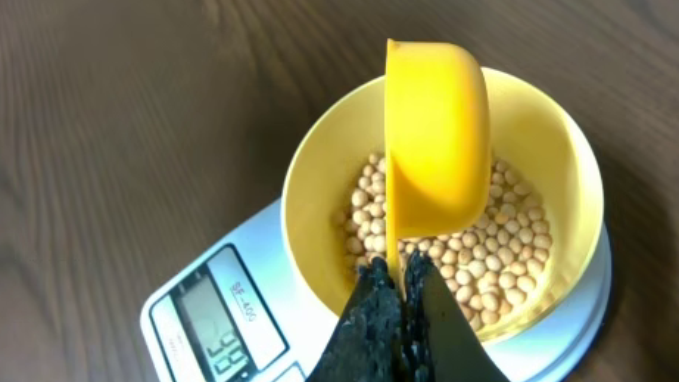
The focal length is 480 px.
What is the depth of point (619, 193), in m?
0.252
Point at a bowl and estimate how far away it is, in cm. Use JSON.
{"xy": [539, 140], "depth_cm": 19.7}
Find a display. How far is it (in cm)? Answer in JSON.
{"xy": [215, 337], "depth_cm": 22.8}
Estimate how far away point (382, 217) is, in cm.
21.5
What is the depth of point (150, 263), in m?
0.280
